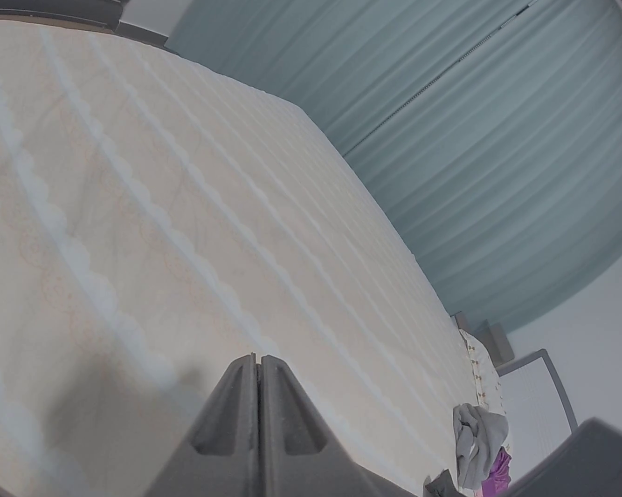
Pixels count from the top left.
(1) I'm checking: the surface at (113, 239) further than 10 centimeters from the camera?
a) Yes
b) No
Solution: a) Yes
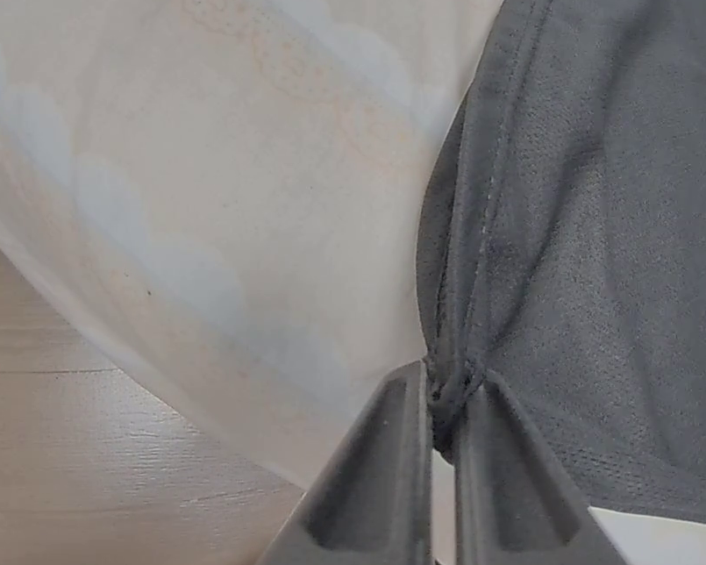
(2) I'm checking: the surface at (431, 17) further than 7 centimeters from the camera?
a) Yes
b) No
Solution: a) Yes
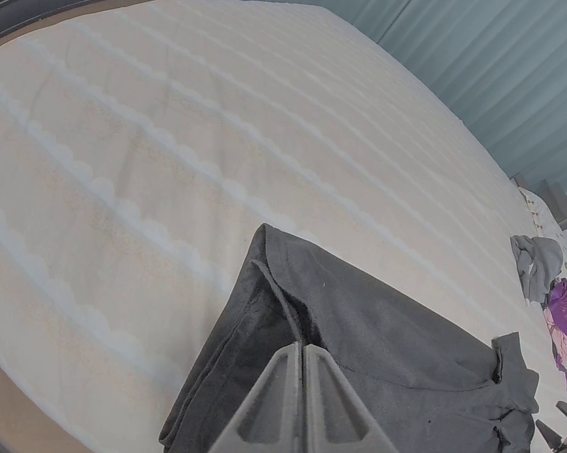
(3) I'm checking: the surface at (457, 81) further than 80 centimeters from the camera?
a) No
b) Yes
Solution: b) Yes
